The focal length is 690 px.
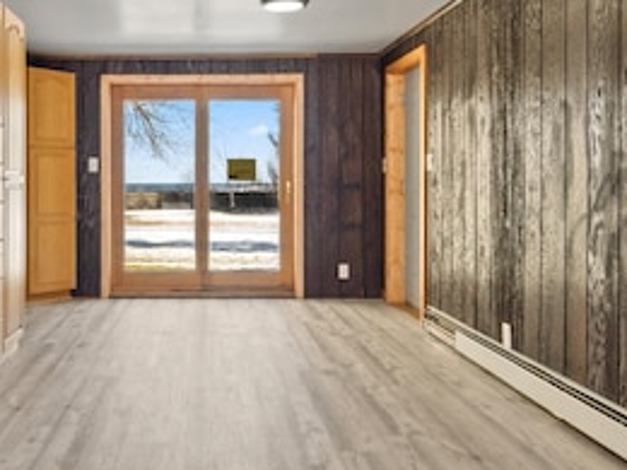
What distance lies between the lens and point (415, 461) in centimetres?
304

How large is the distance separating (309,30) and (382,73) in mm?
1314

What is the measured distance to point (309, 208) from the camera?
6.62 m

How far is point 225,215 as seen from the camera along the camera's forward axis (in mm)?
6687

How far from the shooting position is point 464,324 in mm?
4823

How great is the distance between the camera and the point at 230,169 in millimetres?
6607

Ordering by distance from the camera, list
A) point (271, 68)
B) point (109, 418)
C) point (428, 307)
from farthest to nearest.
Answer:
point (271, 68), point (428, 307), point (109, 418)

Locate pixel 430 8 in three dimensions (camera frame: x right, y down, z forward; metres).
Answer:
(0.81, -1.64, 5.00)

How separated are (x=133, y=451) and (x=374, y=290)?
411 cm

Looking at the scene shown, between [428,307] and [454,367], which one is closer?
[454,367]

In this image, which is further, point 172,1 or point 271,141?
point 271,141

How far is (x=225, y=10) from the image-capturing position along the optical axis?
15.4 feet

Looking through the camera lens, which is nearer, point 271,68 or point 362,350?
point 362,350

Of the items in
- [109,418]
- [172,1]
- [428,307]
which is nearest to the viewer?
[109,418]

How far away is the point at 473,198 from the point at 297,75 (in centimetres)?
248

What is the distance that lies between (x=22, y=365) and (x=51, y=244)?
214cm

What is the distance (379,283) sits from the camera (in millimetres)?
6830

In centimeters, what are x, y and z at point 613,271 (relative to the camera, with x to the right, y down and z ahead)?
(125, 13, 321)

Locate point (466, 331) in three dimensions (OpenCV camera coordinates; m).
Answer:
(0.95, 0.60, 4.77)

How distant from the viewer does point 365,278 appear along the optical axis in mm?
6788

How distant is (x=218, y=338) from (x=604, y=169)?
2862mm

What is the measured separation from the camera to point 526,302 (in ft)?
13.1

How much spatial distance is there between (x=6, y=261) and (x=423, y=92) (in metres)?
3.37
